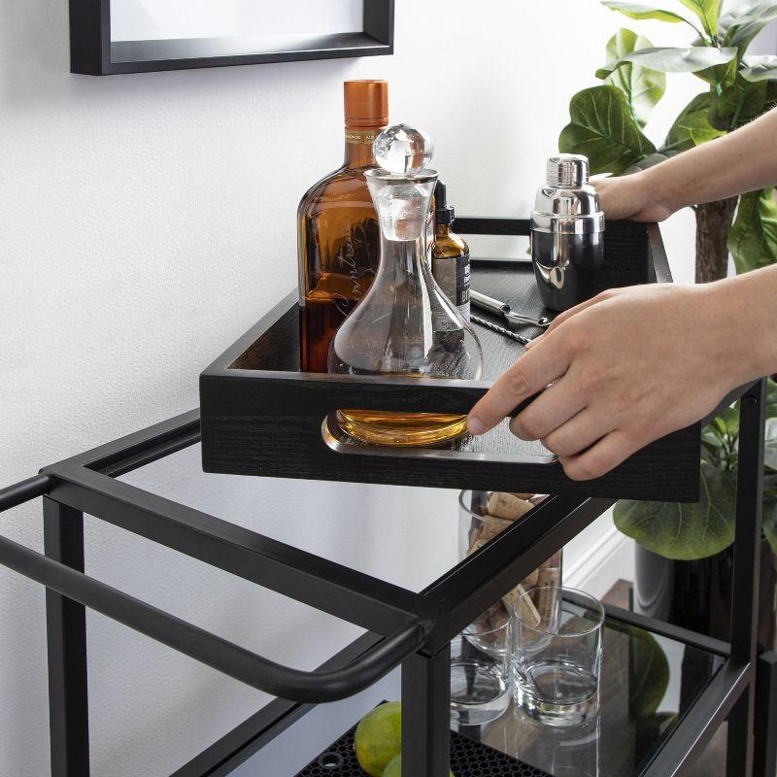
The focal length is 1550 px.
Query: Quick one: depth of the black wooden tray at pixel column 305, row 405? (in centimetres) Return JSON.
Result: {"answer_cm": 130.3}
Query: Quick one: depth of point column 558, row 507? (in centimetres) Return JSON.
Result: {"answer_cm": 140.7}
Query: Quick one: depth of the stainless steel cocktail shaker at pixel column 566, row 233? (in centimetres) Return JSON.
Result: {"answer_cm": 162.7}
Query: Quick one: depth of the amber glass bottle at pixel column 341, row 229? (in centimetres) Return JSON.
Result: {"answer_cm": 143.7}
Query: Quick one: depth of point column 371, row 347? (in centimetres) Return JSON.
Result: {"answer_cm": 133.7}
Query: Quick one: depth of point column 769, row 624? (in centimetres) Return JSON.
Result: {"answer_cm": 239.7}
